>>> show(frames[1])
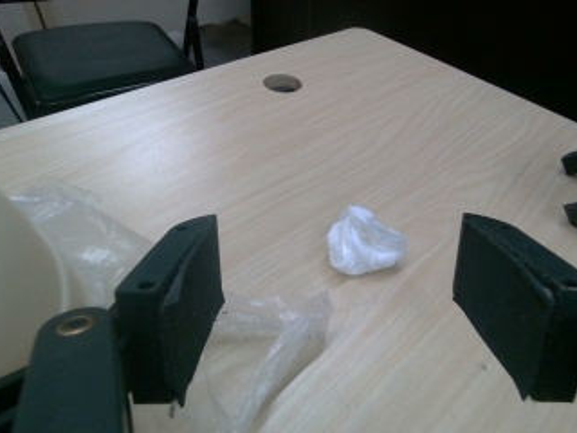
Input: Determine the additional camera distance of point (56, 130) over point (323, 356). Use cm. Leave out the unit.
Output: 15.2
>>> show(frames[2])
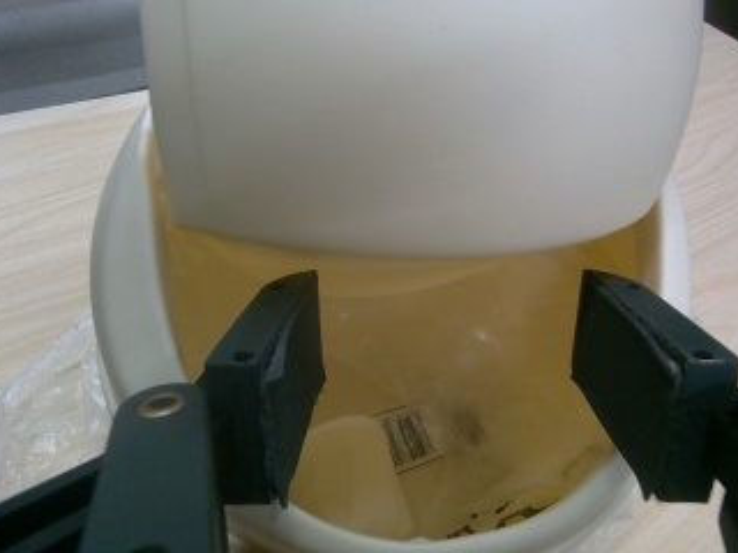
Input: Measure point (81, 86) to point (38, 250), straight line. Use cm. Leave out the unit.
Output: 128.1
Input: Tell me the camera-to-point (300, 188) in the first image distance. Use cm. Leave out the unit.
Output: 36.3
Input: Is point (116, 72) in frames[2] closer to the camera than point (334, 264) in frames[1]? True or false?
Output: False
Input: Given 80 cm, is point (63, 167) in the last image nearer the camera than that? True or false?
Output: True
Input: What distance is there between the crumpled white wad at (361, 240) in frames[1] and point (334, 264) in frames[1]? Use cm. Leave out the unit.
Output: 2.7
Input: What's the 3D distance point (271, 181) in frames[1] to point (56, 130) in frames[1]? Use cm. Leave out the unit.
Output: 22.9
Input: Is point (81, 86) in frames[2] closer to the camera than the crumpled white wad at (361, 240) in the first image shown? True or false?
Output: False
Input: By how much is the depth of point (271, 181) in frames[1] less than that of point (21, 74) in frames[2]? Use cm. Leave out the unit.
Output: 95.3
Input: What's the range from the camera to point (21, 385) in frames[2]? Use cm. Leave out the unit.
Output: 23.9
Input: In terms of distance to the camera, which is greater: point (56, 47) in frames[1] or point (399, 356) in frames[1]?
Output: point (56, 47) in frames[1]
